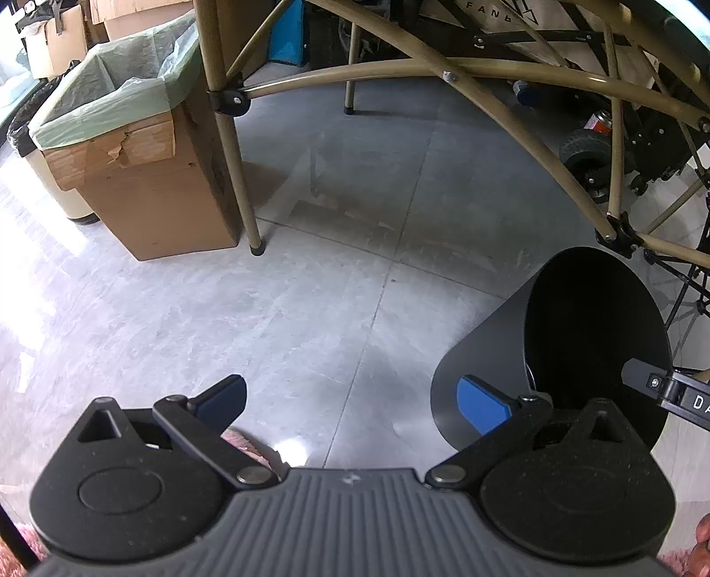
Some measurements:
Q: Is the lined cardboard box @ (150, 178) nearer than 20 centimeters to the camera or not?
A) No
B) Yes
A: A)
